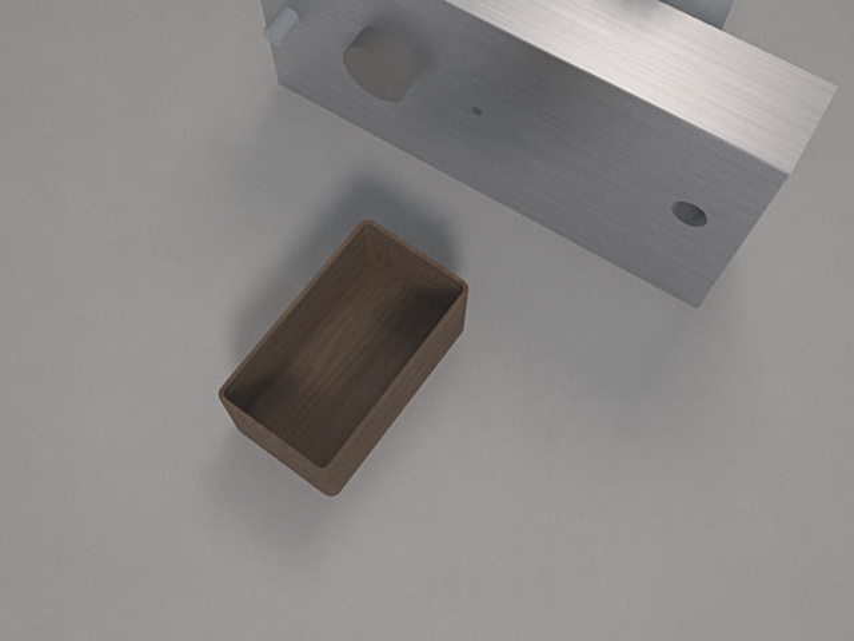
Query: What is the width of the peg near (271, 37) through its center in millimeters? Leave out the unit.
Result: 8
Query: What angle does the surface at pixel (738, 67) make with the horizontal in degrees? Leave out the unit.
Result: 0
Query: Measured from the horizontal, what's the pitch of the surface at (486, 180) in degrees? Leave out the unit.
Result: 90
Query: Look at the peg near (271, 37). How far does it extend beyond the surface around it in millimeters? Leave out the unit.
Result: 12
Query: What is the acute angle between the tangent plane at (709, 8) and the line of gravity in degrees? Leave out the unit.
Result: 0
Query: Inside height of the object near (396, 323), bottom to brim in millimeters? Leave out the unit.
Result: 35
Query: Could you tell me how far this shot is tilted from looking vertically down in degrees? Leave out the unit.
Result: 22
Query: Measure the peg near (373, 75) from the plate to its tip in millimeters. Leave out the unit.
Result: 10
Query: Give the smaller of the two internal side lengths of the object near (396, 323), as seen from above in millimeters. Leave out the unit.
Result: 44
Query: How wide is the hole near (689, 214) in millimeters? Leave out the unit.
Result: 13
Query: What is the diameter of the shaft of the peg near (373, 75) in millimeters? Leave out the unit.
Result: 26
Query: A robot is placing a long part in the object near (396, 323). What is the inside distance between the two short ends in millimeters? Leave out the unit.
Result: 81
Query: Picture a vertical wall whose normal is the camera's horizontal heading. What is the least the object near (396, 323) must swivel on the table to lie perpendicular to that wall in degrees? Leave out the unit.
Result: 34
